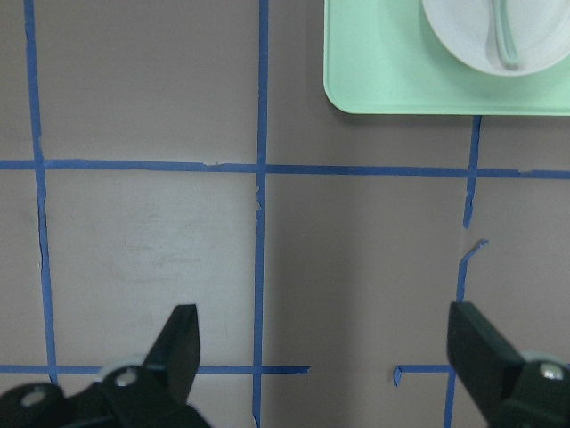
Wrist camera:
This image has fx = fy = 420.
Prompt: How far away from the fingertips is the plate @ column 461, row 24 (cm)? Tell me briefly.
Response: Roughly 39.7 centimetres.

